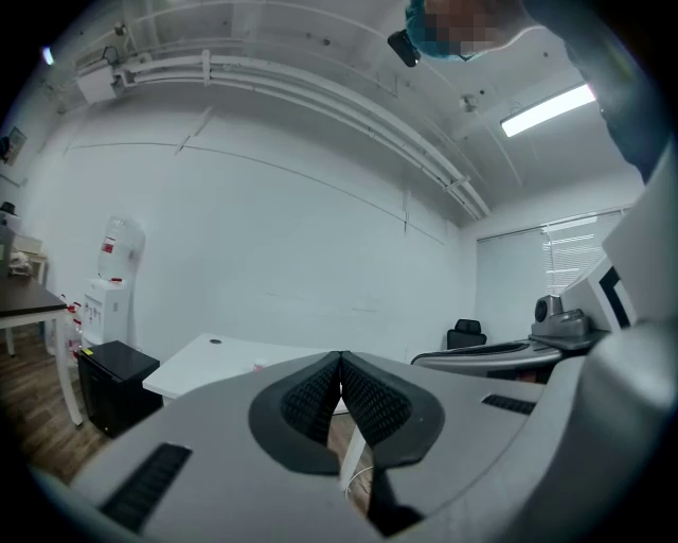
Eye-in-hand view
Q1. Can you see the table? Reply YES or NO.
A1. YES

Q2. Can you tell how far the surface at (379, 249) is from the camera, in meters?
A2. 1.61 m.

